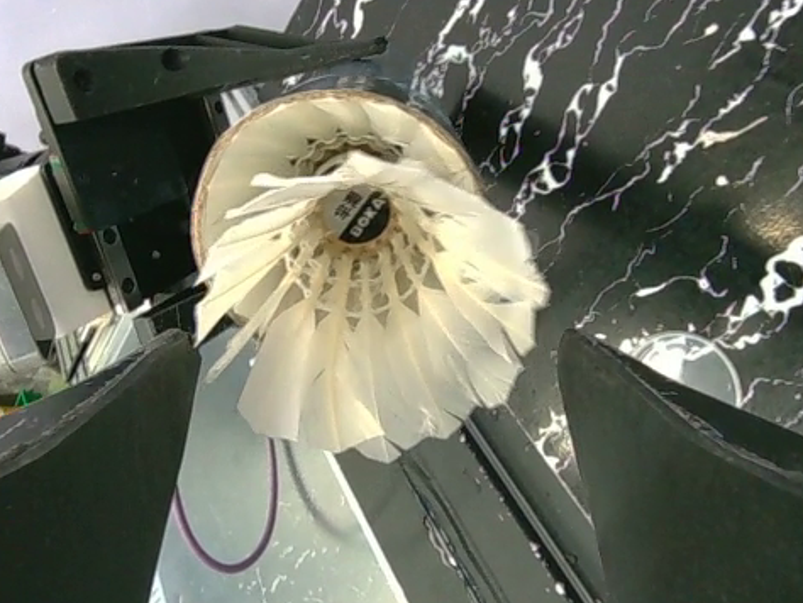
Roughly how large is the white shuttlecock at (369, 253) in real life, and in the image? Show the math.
Actual size ~ 7.4 cm
Edges: (324, 447), (405, 106)
Apparent size = sqrt((405 - 324)**2 + (447 - 106)**2) = 350 px
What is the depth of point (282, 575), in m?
0.59
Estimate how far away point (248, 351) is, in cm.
67.2
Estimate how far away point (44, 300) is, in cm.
23.1
